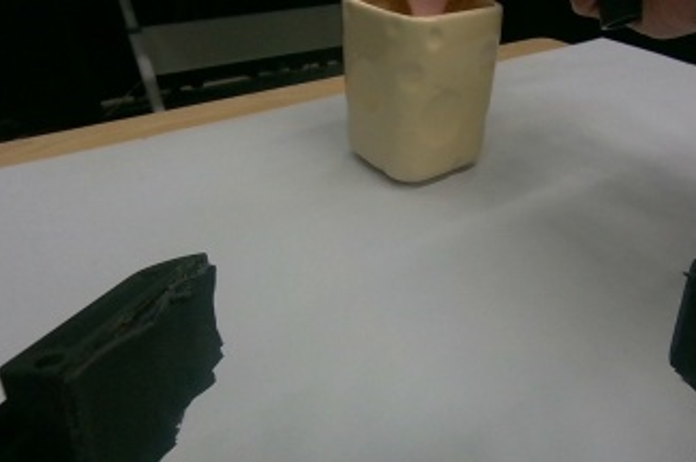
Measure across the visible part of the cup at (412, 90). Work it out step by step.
Real size ≈ 9.6 cm
Opposite edges: (348, 90), (489, 90)
Size in pixels = 489 − 348 = 141 px
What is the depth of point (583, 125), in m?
0.420
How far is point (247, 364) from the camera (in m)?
0.210
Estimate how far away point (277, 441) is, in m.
0.183
